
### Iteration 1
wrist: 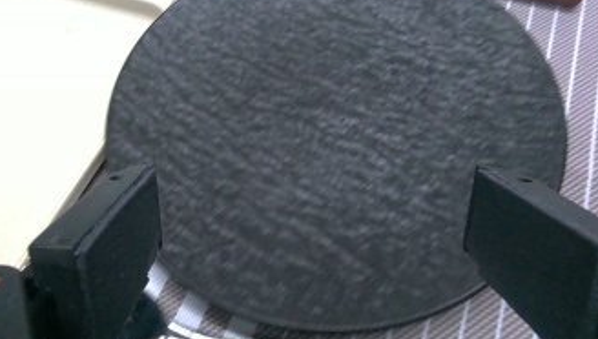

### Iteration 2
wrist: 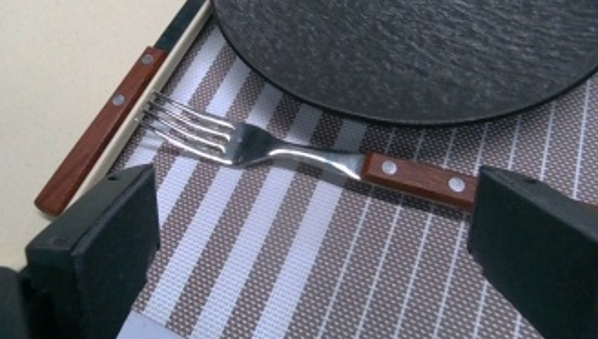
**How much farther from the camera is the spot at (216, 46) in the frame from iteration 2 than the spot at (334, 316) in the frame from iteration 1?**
7.6cm.

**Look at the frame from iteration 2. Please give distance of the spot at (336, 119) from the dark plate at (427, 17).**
7.1cm.

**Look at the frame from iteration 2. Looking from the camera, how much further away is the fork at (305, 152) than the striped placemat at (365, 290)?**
2.4cm.

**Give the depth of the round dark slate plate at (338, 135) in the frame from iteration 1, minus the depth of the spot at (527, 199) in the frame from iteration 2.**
11.0cm.

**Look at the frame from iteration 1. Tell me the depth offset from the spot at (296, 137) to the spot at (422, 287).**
-4.2cm.

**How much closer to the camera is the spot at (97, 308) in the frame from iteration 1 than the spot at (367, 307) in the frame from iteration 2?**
9.0cm.

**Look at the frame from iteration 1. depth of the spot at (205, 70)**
20.5cm.

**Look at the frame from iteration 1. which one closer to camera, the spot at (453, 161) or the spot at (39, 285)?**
The spot at (39, 285).

